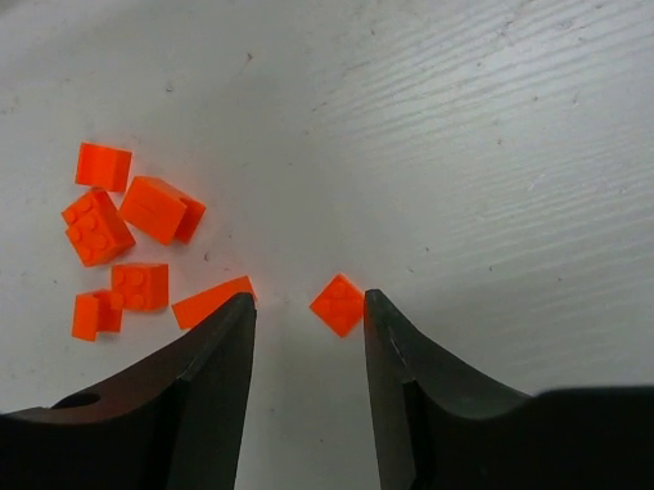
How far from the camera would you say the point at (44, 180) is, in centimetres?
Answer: 20.1
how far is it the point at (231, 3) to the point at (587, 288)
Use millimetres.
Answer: 154
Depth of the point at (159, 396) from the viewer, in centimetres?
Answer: 7.5
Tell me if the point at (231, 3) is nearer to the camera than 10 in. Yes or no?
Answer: yes
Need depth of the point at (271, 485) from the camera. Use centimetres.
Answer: 18.8
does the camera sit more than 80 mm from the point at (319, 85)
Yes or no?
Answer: yes
